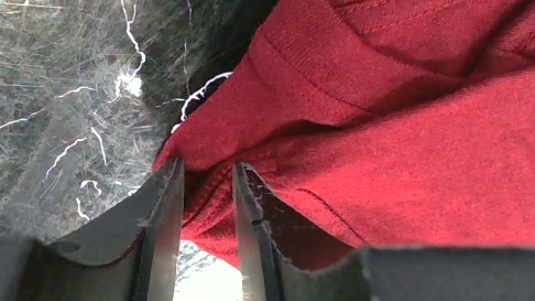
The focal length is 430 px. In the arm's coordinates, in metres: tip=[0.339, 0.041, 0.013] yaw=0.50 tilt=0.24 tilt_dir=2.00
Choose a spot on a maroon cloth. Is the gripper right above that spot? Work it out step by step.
Maroon cloth: at (393, 98)
Going straight down, the gripper lands at: (207, 174)
Gap right in the image ≈ 0.054 m
Gap up in the image ≈ 0.034 m
Image right, in the arm's axes = (cos(yaw), sin(yaw)) = (cos(0.50), sin(0.50)) = (0.878, 0.479)
Image up, in the arm's axes = (-sin(yaw), cos(yaw)) = (-0.479, 0.878)
Move = gap right × image right + gap up × image up = 0.054 × (0.878, 0.479) + 0.034 × (-0.479, 0.878) = (0.031, 0.056) m
Target = tip + move = (0.339, 0.041) + (0.031, 0.056) = (0.370, 0.097) m
Length of the move = √(0.031² + 0.056²) = 0.064 m
Lined up (within 0.02 m)? 0.064 ≥ 0.02, so no
